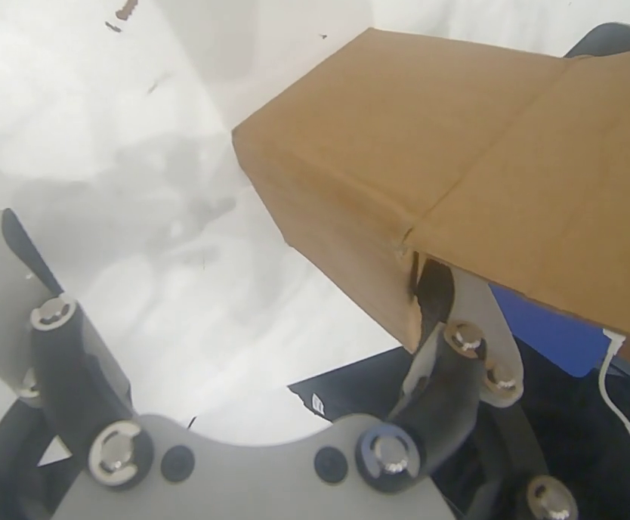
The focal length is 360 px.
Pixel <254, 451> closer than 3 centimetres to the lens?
No.

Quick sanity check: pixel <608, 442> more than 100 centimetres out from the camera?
No.

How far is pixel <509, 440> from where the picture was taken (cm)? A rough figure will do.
8 centimetres.

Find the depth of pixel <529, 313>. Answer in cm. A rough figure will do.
61 centimetres.

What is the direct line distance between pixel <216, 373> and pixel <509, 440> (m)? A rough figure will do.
0.17 metres.

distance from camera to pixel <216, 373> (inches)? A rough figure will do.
9 inches.

